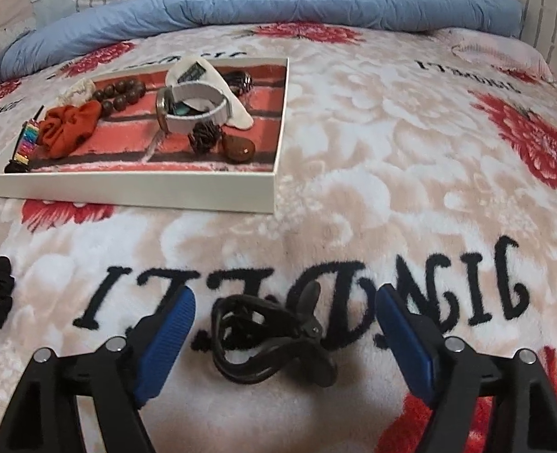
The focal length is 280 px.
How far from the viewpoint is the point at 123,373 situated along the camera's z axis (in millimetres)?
64

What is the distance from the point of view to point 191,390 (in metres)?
0.111

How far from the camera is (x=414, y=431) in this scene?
0.089m

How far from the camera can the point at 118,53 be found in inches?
21.37

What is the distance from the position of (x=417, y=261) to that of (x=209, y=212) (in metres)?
0.136

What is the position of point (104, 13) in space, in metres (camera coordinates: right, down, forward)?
(-0.579, -0.679, 0.587)

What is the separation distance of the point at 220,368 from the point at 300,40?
1.713ft

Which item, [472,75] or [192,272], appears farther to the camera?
[472,75]

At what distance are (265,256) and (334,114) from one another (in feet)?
0.569

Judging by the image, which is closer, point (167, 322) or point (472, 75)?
point (167, 322)

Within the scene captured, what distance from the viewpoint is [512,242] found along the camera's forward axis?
0.505 ft

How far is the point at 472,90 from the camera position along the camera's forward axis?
350 mm

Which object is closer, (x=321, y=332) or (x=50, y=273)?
(x=321, y=332)

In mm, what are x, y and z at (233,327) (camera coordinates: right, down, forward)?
(-22, 50, 134)

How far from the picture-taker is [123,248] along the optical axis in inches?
6.56

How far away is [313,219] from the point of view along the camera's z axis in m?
0.175

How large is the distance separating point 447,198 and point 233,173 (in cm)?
15.6

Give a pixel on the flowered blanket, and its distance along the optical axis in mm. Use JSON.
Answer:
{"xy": [396, 166], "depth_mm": 208}
